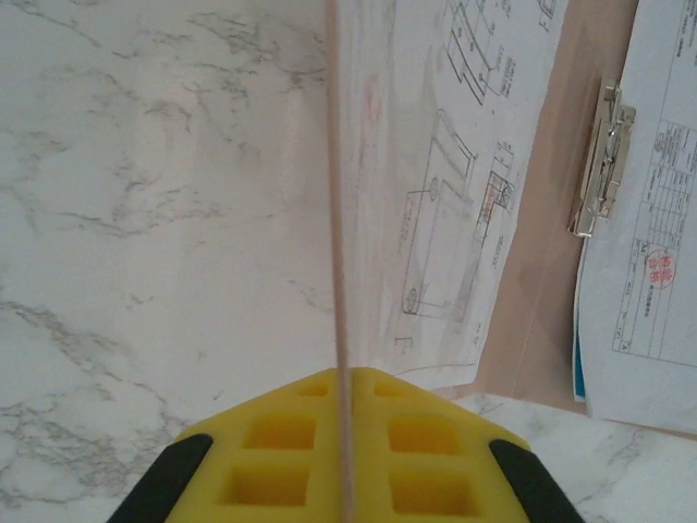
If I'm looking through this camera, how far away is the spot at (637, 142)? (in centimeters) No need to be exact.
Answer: The distance between the lens and the spot at (637, 142) is 26 cm.
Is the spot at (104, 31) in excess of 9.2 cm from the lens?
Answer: Yes
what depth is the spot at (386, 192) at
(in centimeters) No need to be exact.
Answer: The camera sees the spot at (386, 192) at a depth of 21 cm.
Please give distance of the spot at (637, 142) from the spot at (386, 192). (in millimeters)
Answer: The distance of the spot at (637, 142) from the spot at (386, 192) is about 174 mm.
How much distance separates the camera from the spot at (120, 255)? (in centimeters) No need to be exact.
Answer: The distance from the camera to the spot at (120, 255) is 23 cm.
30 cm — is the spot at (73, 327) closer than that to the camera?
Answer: Yes
